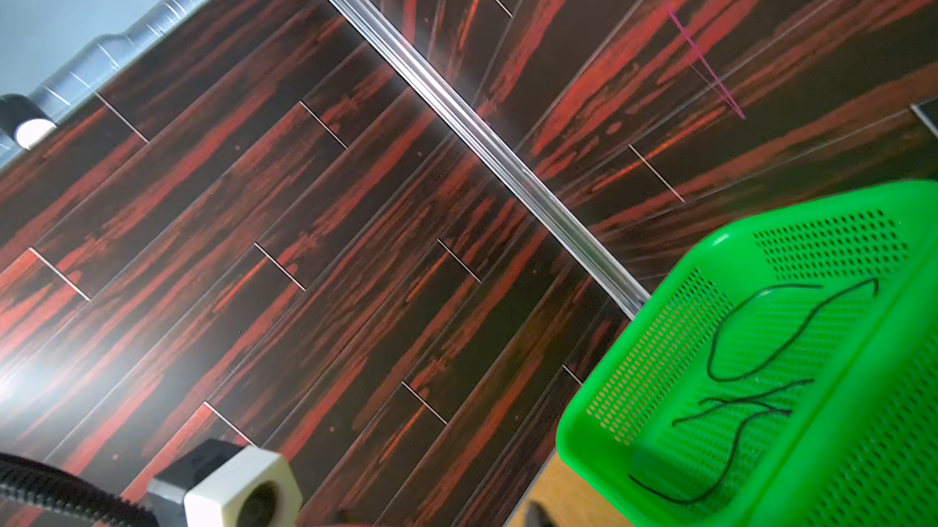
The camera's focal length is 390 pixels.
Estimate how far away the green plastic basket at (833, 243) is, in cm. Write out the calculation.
Actual size ≈ 37.3 cm
Edge pixels: (631, 520), (835, 196)
Apparent size = √((835 - 631)² + (520 - 196)²) = 383 px
Depth = focal length · actual size / apparent size = 390 · 37.3 / 383 = 38.0 cm
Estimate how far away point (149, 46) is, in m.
0.655
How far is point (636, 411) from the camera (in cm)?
51.9
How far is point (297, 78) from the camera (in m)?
0.700
